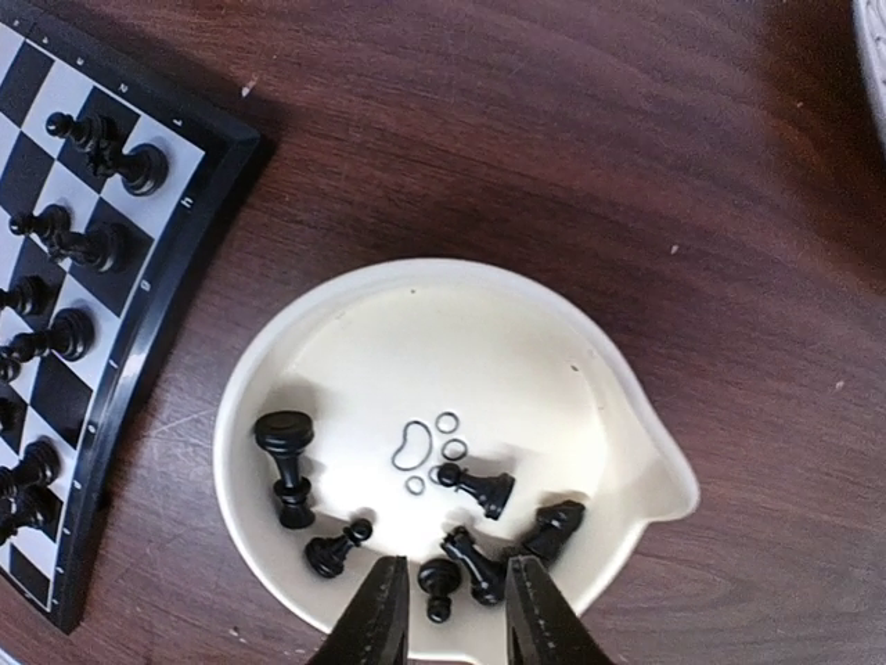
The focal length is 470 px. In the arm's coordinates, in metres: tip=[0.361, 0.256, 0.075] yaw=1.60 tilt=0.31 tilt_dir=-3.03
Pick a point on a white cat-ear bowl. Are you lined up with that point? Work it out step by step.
White cat-ear bowl: at (398, 342)
Going straight down, the gripper lands at: (461, 485)
Error right in the image ≈ -0.018 m
Error up in the image ≈ 0.046 m
Image right, in the arm's axes = (cos(yaw), sin(yaw)) = (cos(1.60), sin(1.60)) = (-0.029, 1.000)
Image up, in the arm's axes = (-sin(yaw), cos(yaw)) = (-1.000, -0.029)
Move = error right × image right + error up × image up = -0.018 × (-0.029, 1.000) + 0.046 × (-1.000, -0.029) = (-0.045, -0.019) m
New position = tip + move = (0.361, 0.256) + (-0.045, -0.019) = (0.316, 0.237) m
Length of the move = √((-0.045)² + (-0.019)²) = 0.049 m
Lined up (within 0.02 m)? 0.049 ≥ 0.02, so no
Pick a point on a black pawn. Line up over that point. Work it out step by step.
Black pawn: at (493, 491)
Going straight down, the gripper lands at: (461, 485)
Error right in the image ≈ 0.010 m
Error up in the image ≈ 0.000 m
Image right, in the arm's axes = (cos(yaw), sin(yaw)) = (cos(1.60), sin(1.60)) = (-0.029, 1.000)
Image up, in the arm's axes = (-sin(yaw), cos(yaw)) = (-1.000, -0.029)
Move = error right × image right + error up × image up = 0.010 × (-0.029, 1.000) + 0.000 × (-1.000, -0.029) = (0.000, 0.010) m
New position = tip + move = (0.361, 0.256) + (0.000, 0.010) = (0.361, 0.266) m
Length of the move = √(0.000² + 0.010²) = 0.010 m
Lined up before moving (within 0.02 m)? 0.010 < 0.02, so yes
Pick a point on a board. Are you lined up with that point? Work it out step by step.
Board: at (69, 405)
Going straight down, the gripper lands at: (461, 485)
Error right in the image ≈ -0.150 m
Error up in the image ≈ 0.023 m
Image right, in the arm's axes = (cos(yaw), sin(yaw)) = (cos(1.60), sin(1.60)) = (-0.029, 1.000)
Image up, in the arm's axes = (-sin(yaw), cos(yaw)) = (-1.000, -0.029)
Move = error right × image right + error up × image up = -0.150 × (-0.029, 1.000) + 0.023 × (-1.000, -0.029) = (-0.019, -0.151) m
New position = tip + move = (0.361, 0.256) + (-0.019, -0.151) = (0.342, 0.105) m
Length of the move = √((-0.019)² + (-0.151)²) = 0.152 m
Lined up (within 0.02 m)? 0.152 ≥ 0.02, so no
